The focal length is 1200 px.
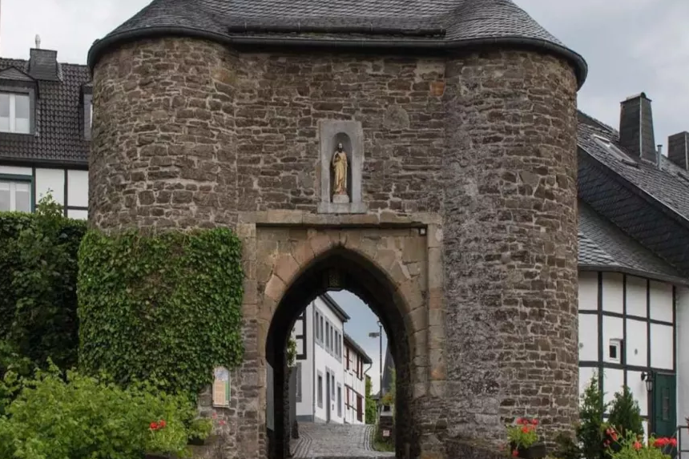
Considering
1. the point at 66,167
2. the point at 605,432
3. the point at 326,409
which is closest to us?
the point at 605,432

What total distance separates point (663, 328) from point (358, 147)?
7769 mm

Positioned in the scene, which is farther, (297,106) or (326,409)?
(326,409)

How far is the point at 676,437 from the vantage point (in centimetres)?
2138

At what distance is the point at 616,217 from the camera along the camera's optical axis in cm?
2423

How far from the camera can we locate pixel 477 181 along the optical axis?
648 inches

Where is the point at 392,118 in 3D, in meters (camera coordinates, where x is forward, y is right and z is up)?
(16.91, 0.68, 1.57)

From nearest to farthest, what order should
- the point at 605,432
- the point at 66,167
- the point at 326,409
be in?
the point at 605,432 → the point at 66,167 → the point at 326,409

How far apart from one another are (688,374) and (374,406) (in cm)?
2483

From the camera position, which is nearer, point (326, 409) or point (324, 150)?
point (324, 150)

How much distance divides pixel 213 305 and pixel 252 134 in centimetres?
251

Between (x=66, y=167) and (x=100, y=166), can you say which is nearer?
(x=100, y=166)

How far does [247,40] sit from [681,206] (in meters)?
11.0

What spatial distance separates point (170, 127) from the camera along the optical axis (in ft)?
52.8

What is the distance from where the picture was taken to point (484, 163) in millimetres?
16443

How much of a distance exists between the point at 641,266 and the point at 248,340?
8208mm

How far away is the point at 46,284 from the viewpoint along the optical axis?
58.3 feet

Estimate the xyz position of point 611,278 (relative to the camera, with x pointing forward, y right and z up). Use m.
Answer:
(20.30, 4.54, -0.83)

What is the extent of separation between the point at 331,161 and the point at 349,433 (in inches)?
843

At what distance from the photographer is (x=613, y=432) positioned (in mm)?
13420

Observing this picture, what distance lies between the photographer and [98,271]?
16.2m

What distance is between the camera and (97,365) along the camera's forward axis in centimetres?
1613

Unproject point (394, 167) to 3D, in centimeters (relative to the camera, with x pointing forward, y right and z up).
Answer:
(1684, 70, 87)
